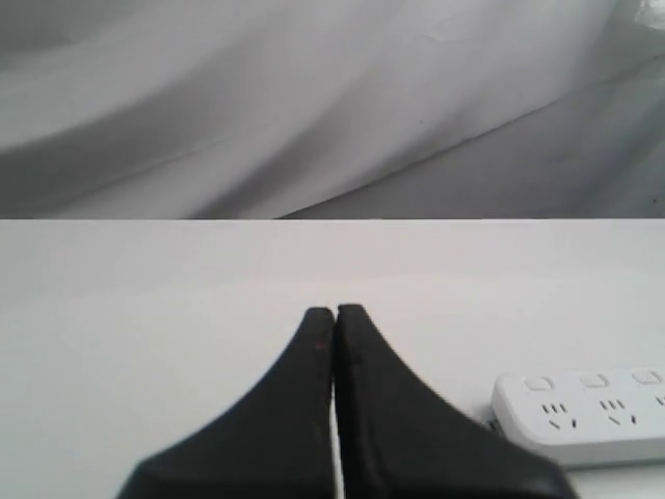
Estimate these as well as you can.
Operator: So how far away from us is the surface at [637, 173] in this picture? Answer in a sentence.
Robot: I'd estimate 1.025 m.
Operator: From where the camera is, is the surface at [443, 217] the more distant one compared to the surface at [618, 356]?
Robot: Yes
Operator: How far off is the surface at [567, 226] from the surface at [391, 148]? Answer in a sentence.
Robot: I get 0.360 m.
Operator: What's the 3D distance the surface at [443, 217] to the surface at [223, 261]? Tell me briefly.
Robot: Best guess: 0.550 m.
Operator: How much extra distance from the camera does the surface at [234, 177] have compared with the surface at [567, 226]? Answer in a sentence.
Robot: The surface at [234, 177] sits 0.242 m further back.
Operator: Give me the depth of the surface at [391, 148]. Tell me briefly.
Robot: 0.951 m.
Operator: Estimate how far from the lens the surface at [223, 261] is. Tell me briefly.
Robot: 0.612 m or so.
